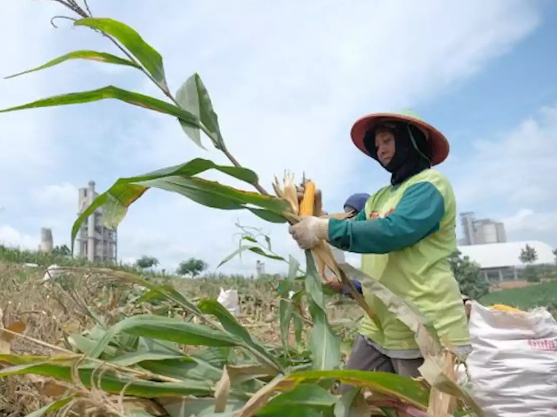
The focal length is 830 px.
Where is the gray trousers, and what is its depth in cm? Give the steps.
Location: (379, 361)
Opposite edges: (349, 358), (419, 367)
Size in pixels = √((419 - 349)² + (367 - 358)²) = 71 px
Actual size ≈ 27.0 cm
Distance = focal length · actual size / size in pixels = 830 · 27.0 / 71 = 315.6 cm
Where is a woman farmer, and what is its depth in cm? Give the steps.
Location: (400, 242)
Opposite edges: (394, 113), (408, 375)
Size in pixels = √((408 - 394)² + (375 - 113)²) = 262 px
Actual size ≈ 96.2 cm
Distance = focal length · actual size / size in pixels = 830 · 96.2 / 262 = 304.8 cm
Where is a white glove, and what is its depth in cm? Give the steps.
Location: (310, 231)
Opposite edges: (293, 237), (327, 225)
Size in pixels = √((327 - 293)² + (237 - 225)²) = 36 px
Actual size ≈ 12.4 cm
Distance = focal length · actual size / size in pixels = 830 · 12.4 / 36 = 285.9 cm
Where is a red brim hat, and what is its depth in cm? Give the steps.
Location: (407, 117)
Opposite edges: (353, 124), (448, 142)
Size in pixels = √((448 - 353)² + (142 - 124)²) = 97 px
Actual size ≈ 38.5 cm
Distance = focal length · actual size / size in pixels = 830 · 38.5 / 97 = 329.4 cm
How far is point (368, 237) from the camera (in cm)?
290.0
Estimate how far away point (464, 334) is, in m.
3.006
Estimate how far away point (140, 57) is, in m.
2.794
